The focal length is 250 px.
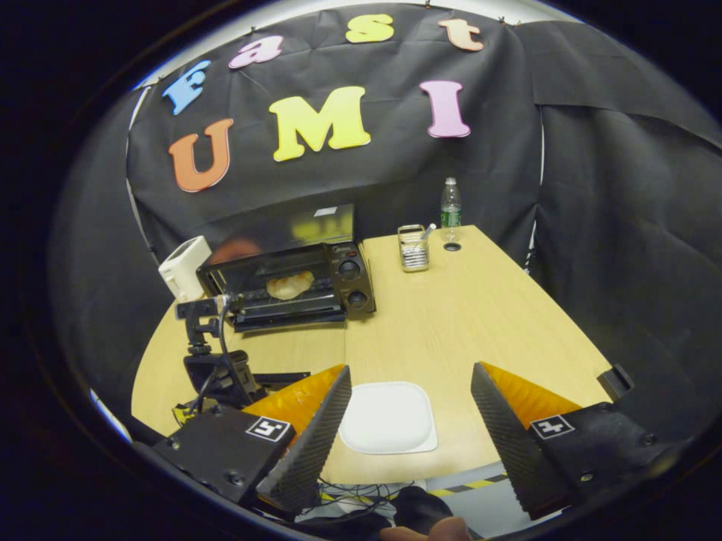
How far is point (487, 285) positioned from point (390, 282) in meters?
0.234

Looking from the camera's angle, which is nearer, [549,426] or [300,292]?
[549,426]

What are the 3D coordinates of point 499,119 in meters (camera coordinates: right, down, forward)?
(0.517, -0.720, 0.678)

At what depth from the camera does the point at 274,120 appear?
2.250ft

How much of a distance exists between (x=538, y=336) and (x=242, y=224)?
1.003 metres

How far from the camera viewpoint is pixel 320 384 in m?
0.120

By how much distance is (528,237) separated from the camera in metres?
0.949

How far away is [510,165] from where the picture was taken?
0.780 m

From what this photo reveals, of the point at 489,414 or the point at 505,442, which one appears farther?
the point at 489,414

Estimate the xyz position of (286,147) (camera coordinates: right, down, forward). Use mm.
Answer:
(-296, -502, 748)

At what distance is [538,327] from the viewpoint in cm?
35.3

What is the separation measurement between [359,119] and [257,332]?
82.8 cm

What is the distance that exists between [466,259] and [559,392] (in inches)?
18.36

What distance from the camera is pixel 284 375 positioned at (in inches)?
13.58

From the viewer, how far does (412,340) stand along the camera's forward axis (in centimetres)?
41.2

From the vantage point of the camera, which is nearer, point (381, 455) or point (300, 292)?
point (381, 455)

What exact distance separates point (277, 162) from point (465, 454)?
1017mm

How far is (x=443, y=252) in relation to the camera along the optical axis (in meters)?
0.676

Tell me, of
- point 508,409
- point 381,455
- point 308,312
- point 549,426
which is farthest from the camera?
point 308,312

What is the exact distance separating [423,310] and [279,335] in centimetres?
31.2

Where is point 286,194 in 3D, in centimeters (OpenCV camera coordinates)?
(-28.7, -31.4, 83.3)

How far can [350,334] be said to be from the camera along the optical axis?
17.82 inches

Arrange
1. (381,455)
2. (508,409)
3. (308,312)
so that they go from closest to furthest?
1. (508,409)
2. (381,455)
3. (308,312)
